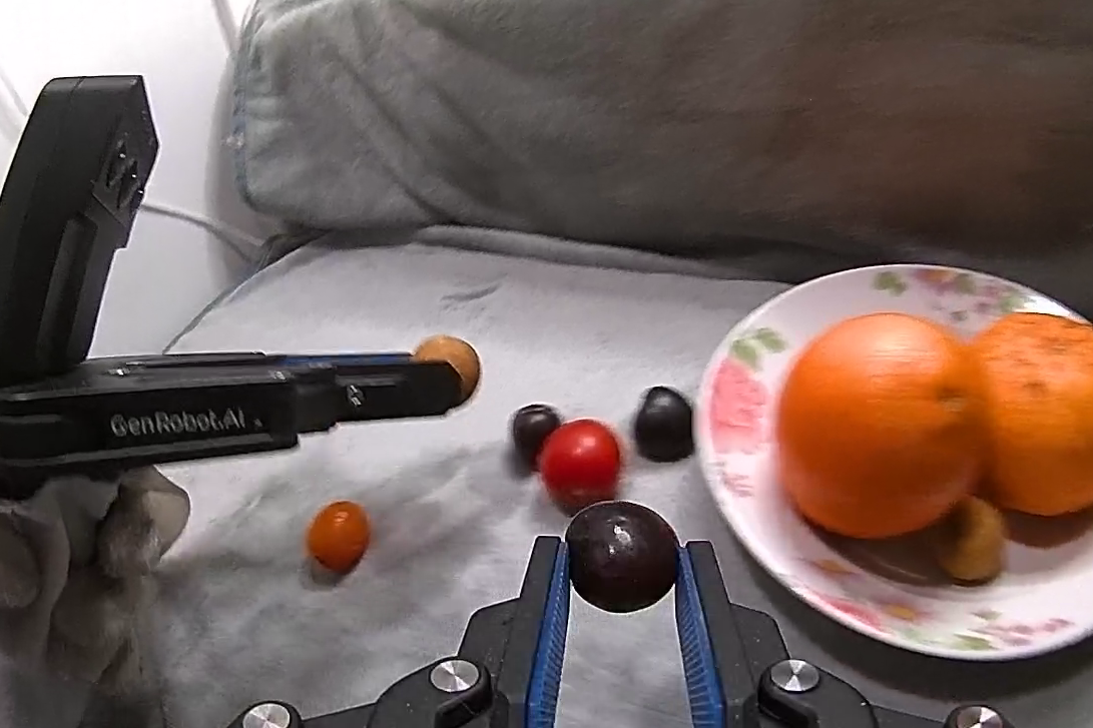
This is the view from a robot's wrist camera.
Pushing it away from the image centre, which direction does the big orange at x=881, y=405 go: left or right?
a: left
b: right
b
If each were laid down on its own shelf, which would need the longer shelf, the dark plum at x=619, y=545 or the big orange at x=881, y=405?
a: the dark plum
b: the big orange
b
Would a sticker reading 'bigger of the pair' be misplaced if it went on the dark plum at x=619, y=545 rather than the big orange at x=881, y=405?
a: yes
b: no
a
